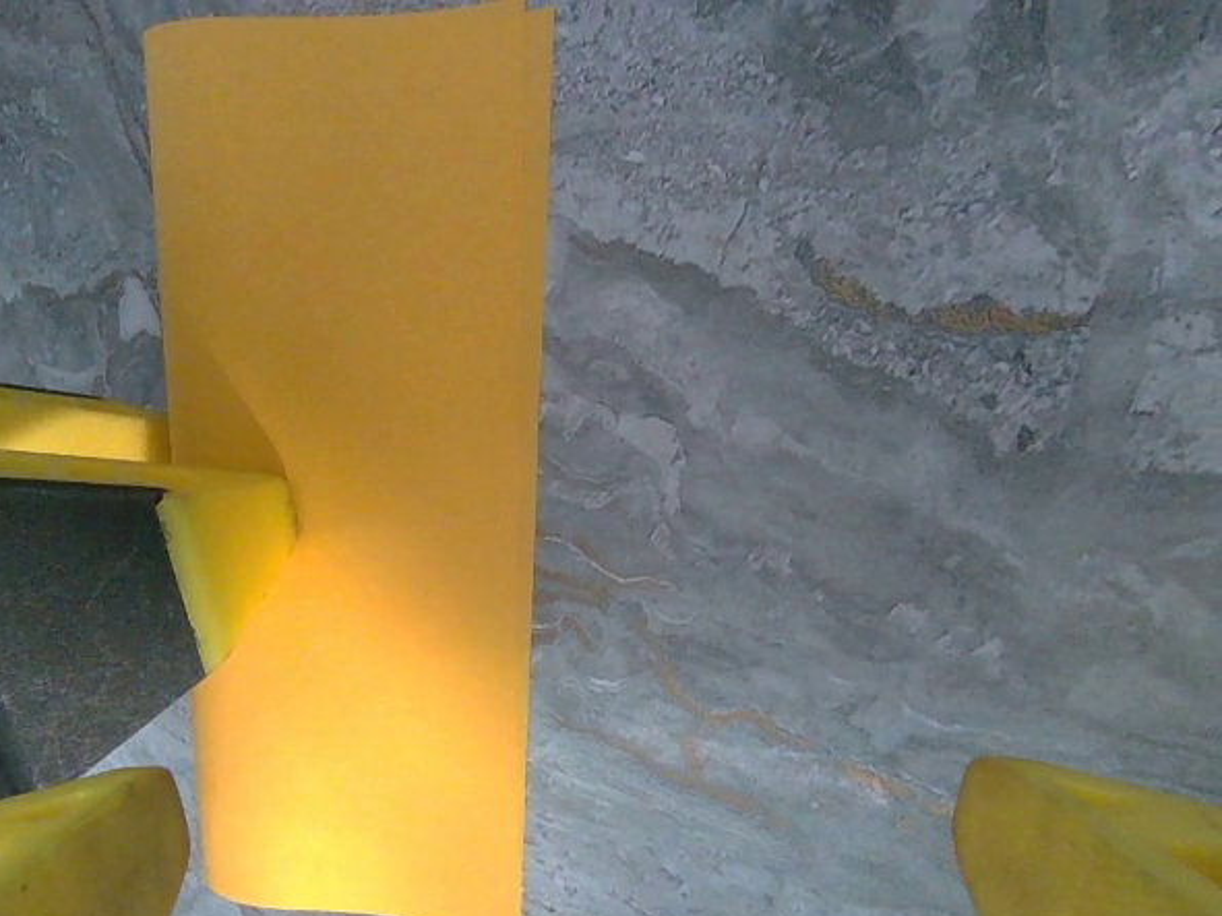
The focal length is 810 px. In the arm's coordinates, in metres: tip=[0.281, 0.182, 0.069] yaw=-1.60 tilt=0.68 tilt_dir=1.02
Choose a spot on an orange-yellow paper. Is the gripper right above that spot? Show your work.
Orange-yellow paper: pixel (350, 164)
Where the gripper would land: (754, 670)
Error right in the picture ≈ -0.082 m
Error up in the picture ≈ 0.094 m
Picture right, in the arm's axes = (cos(yaw), sin(yaw)) = (cos(-1.60), sin(-1.60)) = (-0.029, -1.000)
Picture up, in the arm's axes = (-sin(yaw), cos(yaw)) = (1.000, -0.029)
Move = error right * picture right + error up * picture up = -0.082 * (-0.029, -1.000) + 0.094 * (1.000, -0.029) = (0.096, 0.079) m
Target = tip + move = (0.281, 0.182) + (0.096, 0.079) = (0.377, 0.261) m
Length of the move = sqrt(0.096^2 + 0.079^2) = 0.124 m
Lined up (within 0.02 m)? 0.124 >= 0.02, so no
